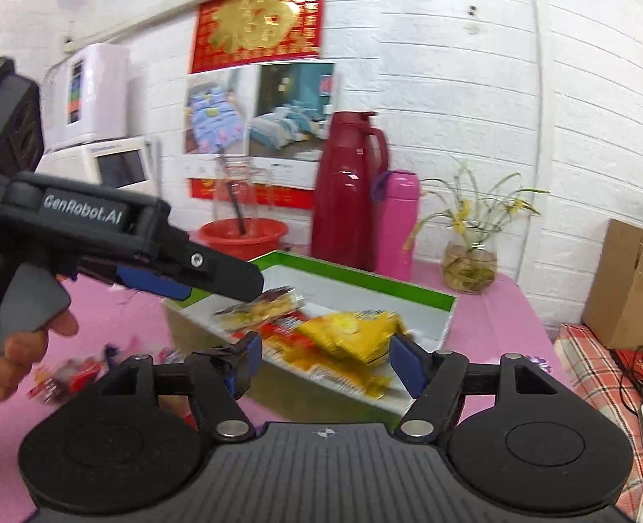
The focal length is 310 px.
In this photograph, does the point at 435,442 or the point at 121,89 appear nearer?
the point at 435,442

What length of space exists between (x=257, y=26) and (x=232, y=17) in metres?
0.092

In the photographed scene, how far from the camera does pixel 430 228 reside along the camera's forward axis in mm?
629

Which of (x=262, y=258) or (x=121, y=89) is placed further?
(x=121, y=89)

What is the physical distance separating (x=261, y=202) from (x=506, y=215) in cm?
52.4

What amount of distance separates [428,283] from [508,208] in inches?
8.21

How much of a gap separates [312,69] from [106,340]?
61.3cm

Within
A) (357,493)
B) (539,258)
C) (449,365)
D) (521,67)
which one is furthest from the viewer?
(539,258)

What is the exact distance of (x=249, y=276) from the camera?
0.468ft

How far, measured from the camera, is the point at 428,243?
640mm

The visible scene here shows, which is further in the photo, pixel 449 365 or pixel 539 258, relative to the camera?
pixel 539 258

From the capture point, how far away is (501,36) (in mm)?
437

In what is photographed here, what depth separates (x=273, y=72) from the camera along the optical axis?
59.6 cm

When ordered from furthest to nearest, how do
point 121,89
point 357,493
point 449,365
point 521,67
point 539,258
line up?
1. point 121,89
2. point 539,258
3. point 521,67
4. point 449,365
5. point 357,493

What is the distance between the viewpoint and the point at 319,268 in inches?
17.44

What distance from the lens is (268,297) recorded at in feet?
1.179

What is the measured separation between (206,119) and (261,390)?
2.186ft

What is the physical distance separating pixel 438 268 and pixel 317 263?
1.009ft

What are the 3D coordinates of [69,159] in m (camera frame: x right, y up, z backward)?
(-0.662, 0.264, -0.597)

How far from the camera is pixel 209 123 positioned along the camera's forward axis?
681 millimetres

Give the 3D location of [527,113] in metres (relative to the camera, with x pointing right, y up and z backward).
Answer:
(0.410, 0.295, -0.478)

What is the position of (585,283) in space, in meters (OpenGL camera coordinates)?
(0.603, -0.052, -0.532)

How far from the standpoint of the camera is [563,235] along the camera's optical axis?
52.6 cm
